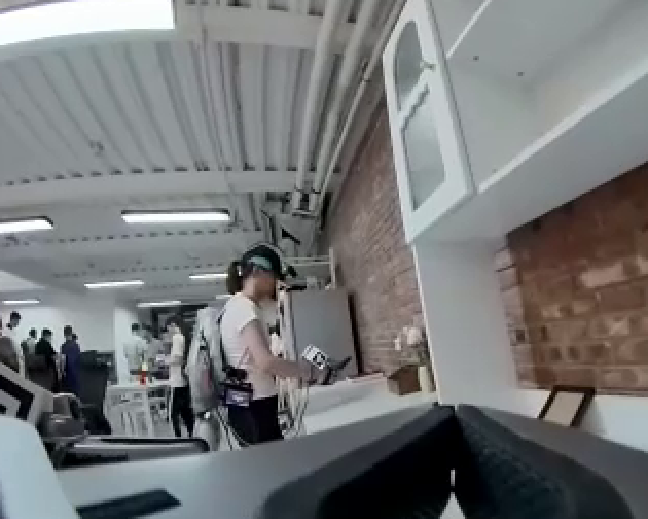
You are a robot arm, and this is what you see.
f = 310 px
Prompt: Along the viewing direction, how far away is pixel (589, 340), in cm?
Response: approximately 50.0 cm

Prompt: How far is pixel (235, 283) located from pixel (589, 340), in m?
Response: approximately 1.354 m

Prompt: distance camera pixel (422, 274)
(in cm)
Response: approximately 71.7 cm

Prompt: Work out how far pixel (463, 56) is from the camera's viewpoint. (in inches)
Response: approximately 20.5 in

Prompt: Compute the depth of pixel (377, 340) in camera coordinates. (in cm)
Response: approximately 215.9 cm

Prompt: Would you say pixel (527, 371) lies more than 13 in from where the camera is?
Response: yes

